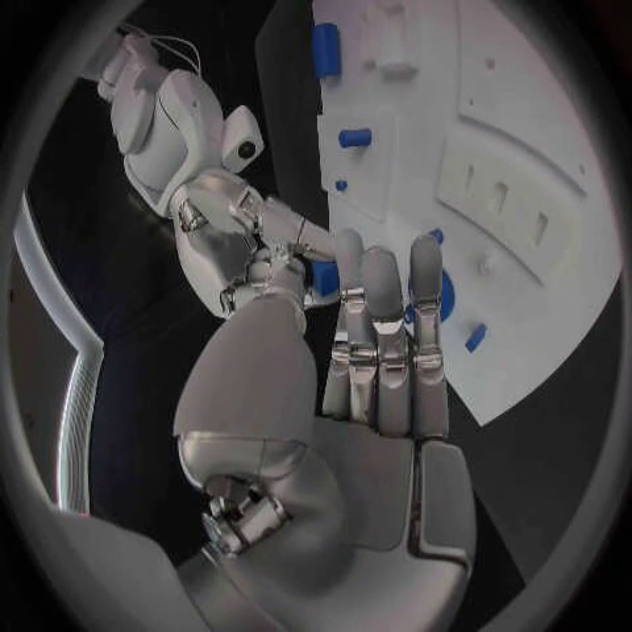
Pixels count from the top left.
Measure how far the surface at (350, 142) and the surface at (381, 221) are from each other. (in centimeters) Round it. around 8 cm
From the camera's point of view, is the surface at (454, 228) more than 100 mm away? yep
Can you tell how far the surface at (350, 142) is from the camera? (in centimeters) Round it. around 15 cm
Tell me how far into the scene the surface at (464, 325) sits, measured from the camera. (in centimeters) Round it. around 15 cm
